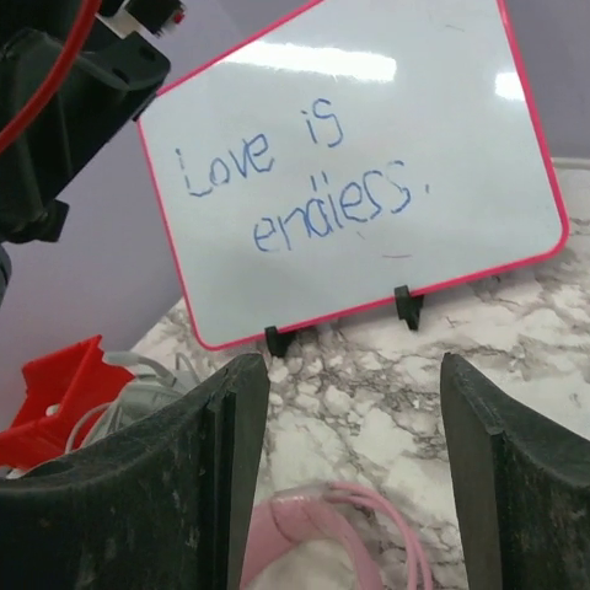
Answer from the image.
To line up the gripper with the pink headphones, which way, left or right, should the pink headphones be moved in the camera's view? right
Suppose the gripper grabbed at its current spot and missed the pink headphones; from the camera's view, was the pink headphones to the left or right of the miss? left
